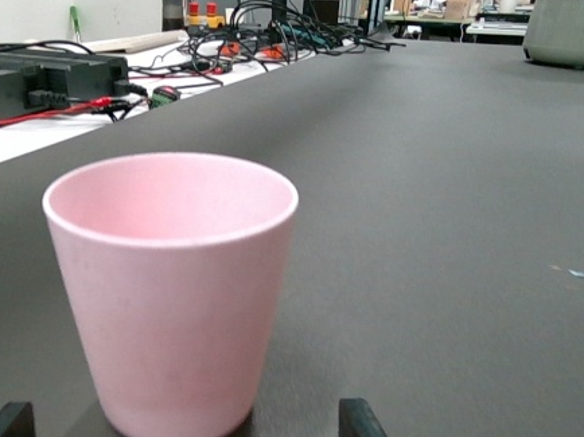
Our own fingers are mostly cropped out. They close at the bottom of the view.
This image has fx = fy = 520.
**Question:** how far to the pink cup @ x=168, y=309 from gripper tips in each direction
**Answer:** 3 millimetres to the left, 46 millimetres up, 25 millimetres back

